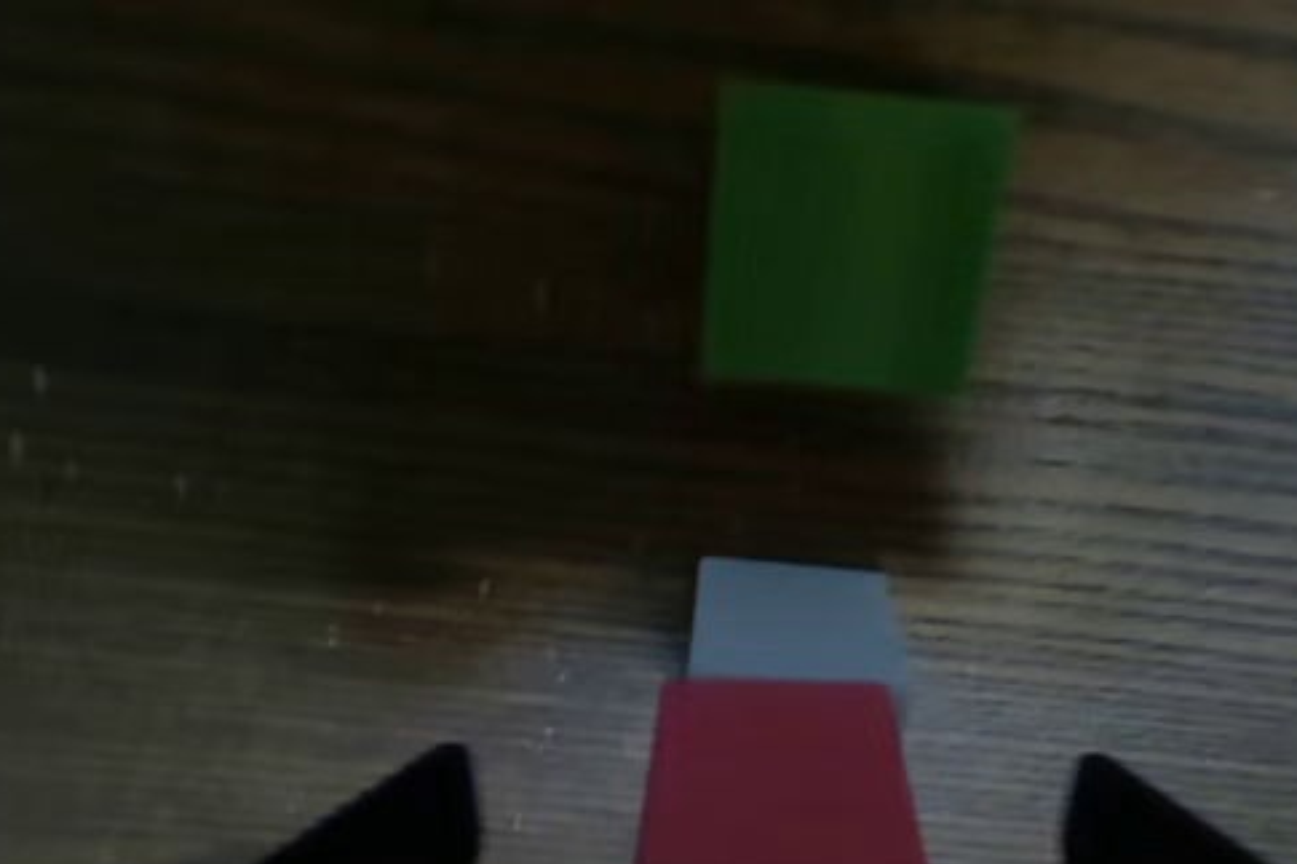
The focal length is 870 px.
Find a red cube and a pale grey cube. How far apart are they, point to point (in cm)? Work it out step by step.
Red cube: at (779, 819), depth ≈ 7.8 cm
Pale grey cube: at (792, 621), depth ≈ 10.9 cm
Gap across the image ≈ 1.3 cm
Depth gap = 10.9 - 7.8 = 3.1 cm
Total distance = sqrt(gap across the image^2 + depth gap^2) = sqrt(1.3^2 + 3.1^2) = 3.4 cm
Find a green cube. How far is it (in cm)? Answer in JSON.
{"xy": [857, 239], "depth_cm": 7.8}
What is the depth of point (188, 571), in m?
0.123
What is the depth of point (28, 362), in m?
0.110
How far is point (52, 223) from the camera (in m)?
0.103
